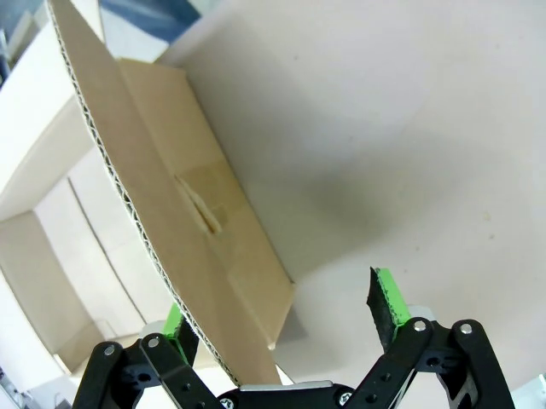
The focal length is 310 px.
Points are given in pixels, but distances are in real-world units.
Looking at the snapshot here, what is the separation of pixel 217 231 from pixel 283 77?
14.9 cm

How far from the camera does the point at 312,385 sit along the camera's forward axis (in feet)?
0.263

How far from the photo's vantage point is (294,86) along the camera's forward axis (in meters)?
0.262

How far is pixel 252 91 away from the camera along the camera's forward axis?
27.3cm

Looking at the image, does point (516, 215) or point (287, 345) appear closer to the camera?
point (516, 215)

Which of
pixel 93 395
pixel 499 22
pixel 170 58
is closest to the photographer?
pixel 93 395

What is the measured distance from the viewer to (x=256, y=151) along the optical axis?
0.287 metres

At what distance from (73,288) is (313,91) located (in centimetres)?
44.7

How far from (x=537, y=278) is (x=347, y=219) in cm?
22.9

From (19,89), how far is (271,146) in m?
0.279

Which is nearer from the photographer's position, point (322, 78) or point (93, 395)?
point (93, 395)

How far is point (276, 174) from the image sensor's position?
0.943 ft

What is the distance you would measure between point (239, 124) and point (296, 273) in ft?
0.512

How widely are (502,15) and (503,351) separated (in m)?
0.368

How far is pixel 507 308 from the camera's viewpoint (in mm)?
260

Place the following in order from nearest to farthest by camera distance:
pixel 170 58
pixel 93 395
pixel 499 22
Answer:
1. pixel 93 395
2. pixel 499 22
3. pixel 170 58

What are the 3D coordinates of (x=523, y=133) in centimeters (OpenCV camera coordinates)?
(23.1, -7.2, 21.5)

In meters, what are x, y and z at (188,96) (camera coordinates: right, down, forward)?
(-0.080, -0.108, 0.272)

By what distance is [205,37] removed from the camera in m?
0.269

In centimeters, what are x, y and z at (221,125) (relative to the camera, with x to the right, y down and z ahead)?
(-5.0, -8.2, 28.8)

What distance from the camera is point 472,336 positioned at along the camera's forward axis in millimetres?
84

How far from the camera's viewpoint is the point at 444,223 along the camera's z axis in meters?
0.259

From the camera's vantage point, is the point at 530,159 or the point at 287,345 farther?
the point at 287,345
